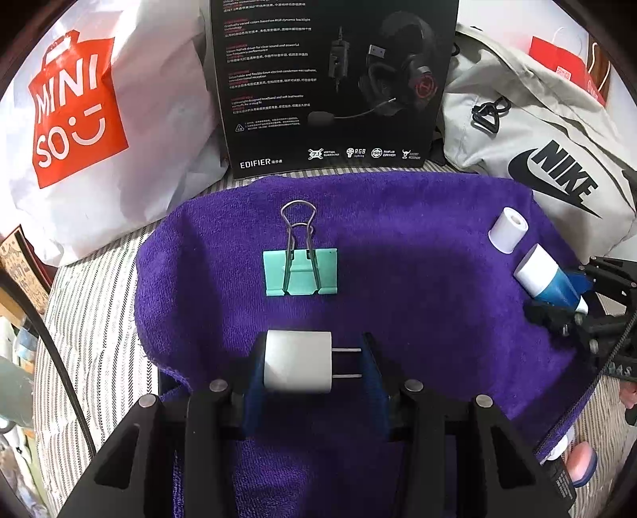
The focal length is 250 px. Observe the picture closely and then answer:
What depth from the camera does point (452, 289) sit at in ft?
0.478

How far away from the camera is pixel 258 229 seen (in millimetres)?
155

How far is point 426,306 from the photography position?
0.138 m

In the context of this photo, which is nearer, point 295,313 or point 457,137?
point 295,313

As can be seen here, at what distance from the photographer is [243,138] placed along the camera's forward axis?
18.2 cm

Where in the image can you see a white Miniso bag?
(80, 112)

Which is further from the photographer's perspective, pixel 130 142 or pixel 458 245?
pixel 458 245

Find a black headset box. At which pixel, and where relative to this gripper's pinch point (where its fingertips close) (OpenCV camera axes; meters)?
(335, 80), offset (0.017, -0.195, 0.021)

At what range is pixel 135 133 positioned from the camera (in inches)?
4.04

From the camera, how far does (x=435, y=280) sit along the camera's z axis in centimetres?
14.9

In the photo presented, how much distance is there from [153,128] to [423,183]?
20.1 centimetres

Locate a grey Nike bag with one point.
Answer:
(550, 159)

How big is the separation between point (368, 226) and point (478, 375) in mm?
126

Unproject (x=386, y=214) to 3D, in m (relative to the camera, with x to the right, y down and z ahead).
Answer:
(0.054, -0.046, 0.174)

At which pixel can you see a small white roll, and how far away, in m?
(509, 229), 0.153 m

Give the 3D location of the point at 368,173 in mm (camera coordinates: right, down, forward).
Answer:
(39, -74, 162)

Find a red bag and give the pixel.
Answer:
(569, 68)

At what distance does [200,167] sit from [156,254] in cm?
10.1

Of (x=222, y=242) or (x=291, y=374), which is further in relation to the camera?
(x=222, y=242)

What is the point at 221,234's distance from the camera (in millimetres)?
147

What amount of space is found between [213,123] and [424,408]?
233 mm

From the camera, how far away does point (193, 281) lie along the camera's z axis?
0.407 ft

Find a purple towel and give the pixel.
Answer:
(418,259)
